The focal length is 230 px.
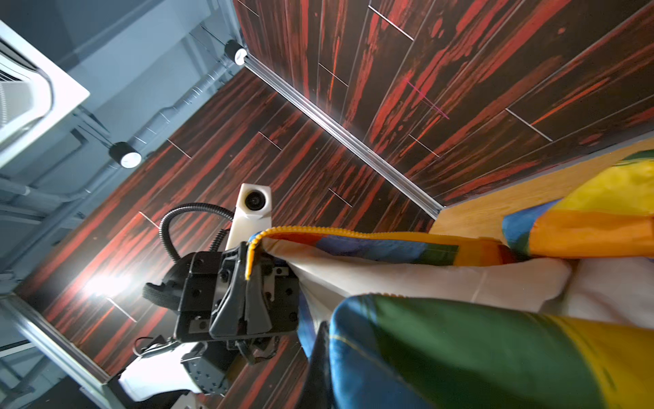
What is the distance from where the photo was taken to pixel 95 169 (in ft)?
6.97

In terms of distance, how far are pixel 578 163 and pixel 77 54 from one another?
108.17 inches

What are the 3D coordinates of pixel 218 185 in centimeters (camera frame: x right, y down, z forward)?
(-40.8, -5.6, 81.1)

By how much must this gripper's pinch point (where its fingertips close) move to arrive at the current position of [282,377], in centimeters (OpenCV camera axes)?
(-15.7, 46.0, 61.6)

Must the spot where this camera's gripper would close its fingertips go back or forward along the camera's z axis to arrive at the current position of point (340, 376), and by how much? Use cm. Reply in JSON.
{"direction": "back", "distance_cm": 2.8}

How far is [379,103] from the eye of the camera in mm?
656

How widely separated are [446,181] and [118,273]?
107.8 centimetres

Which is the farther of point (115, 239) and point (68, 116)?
point (68, 116)

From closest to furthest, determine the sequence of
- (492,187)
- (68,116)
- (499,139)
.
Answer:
(499,139) < (492,187) < (68,116)

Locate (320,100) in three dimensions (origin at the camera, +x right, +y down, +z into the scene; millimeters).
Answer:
(-45, -349, 834)

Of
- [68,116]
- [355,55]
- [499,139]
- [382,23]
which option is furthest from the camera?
[68,116]

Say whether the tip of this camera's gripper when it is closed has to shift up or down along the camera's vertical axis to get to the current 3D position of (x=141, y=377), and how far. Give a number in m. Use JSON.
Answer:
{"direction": "down", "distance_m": 0.188}

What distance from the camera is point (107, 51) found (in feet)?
5.66

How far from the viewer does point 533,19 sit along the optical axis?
0.34 metres

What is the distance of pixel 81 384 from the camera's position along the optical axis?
615 mm

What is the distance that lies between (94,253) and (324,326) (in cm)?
97.9

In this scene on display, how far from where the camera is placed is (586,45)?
32.5cm

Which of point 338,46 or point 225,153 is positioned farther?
point 225,153

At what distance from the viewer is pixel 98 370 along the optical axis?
25.43 inches

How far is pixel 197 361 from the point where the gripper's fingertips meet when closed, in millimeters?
251

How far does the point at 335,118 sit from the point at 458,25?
0.52 m

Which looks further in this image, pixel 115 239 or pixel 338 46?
pixel 115 239

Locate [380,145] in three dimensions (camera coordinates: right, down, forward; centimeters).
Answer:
(17.3, -19.0, 82.2)

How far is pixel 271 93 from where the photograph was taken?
92.3 cm

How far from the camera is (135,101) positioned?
2174mm

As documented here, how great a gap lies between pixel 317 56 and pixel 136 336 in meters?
0.95

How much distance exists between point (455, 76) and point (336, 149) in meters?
0.51
